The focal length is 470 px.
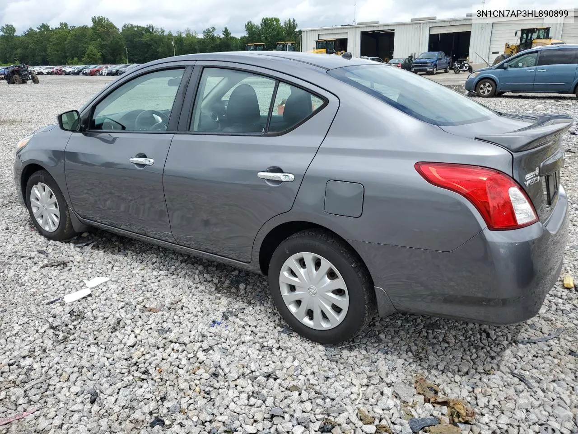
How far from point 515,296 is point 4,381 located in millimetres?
2778

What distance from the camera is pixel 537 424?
2.24 m

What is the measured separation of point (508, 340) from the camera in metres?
2.88

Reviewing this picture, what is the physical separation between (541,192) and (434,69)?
38.5 m

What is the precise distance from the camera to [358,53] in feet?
182

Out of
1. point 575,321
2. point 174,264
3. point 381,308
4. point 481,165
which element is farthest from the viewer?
point 174,264

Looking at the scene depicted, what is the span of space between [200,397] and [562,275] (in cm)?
284

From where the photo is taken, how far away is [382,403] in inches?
95.9

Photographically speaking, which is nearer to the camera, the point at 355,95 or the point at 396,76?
the point at 355,95

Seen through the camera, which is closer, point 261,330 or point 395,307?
point 395,307

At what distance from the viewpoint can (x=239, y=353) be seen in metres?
2.87

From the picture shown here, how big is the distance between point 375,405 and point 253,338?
3.00ft

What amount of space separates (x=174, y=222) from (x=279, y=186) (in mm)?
1045

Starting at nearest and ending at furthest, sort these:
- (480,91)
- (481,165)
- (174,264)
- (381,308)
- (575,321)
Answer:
(481,165), (381,308), (575,321), (174,264), (480,91)

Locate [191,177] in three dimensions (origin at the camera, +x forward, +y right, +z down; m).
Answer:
(3.13, -0.65, -0.26)

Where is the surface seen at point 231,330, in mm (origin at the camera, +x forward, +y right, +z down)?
(3109, -377, 749)

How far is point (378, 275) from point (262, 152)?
39.2 inches

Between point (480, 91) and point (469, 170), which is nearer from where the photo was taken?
point (469, 170)

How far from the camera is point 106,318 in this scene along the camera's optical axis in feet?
10.8

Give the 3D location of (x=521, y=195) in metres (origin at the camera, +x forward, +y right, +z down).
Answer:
(2.18, 1.07, -0.10)

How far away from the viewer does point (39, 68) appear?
2943 inches

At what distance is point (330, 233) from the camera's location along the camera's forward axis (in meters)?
2.64

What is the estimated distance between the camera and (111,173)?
363 cm
